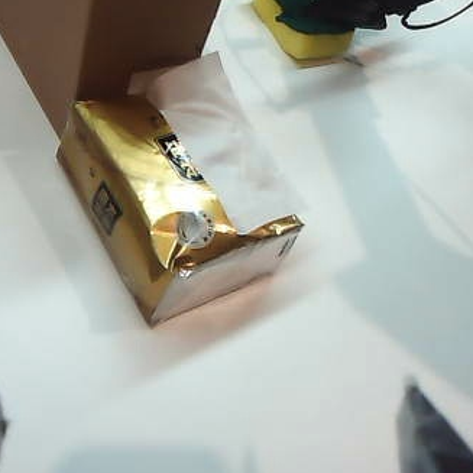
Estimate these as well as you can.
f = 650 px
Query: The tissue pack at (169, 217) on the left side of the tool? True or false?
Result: true
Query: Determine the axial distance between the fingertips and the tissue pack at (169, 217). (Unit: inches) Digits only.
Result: 9.5
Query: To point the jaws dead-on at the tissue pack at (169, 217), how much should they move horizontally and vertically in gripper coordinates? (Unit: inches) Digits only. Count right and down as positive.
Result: (-1.8, 5.3)
